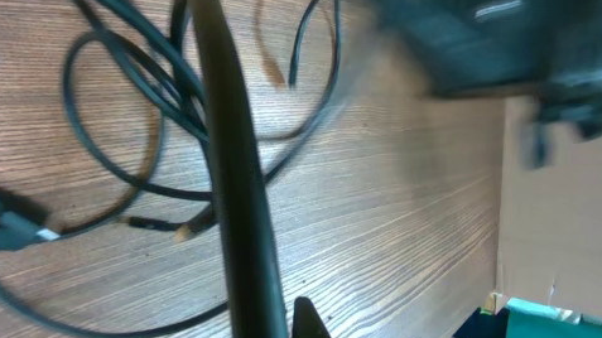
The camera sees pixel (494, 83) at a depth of 0.182 metres.
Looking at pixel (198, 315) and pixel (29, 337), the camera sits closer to pixel (29, 337).
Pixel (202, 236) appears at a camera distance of 0.331 metres.
